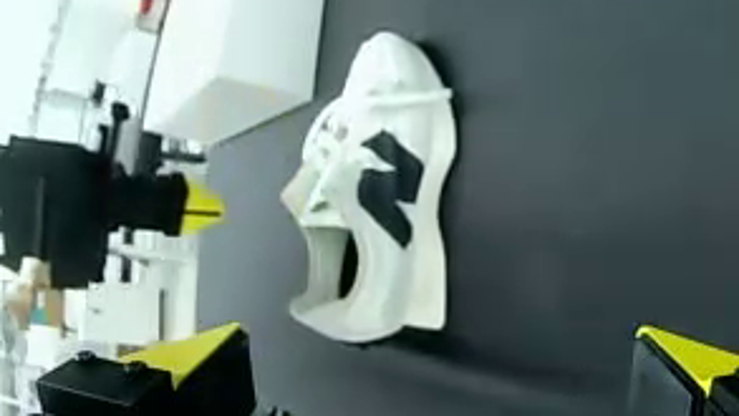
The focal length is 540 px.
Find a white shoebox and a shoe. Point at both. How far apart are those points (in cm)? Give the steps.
White shoebox: at (235, 64), depth ≈ 60.6 cm
Shoe: at (359, 197), depth ≈ 42.6 cm
Gap across the image ≈ 23.2 cm
Depth gap = 60.6 - 42.6 = 18.0 cm
Total distance = √(gap across the image² + depth gap²) = √(23.2² + 18.0²) = 29.4 cm
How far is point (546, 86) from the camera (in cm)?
41.6
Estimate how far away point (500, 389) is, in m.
0.386
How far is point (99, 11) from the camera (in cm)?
403.1
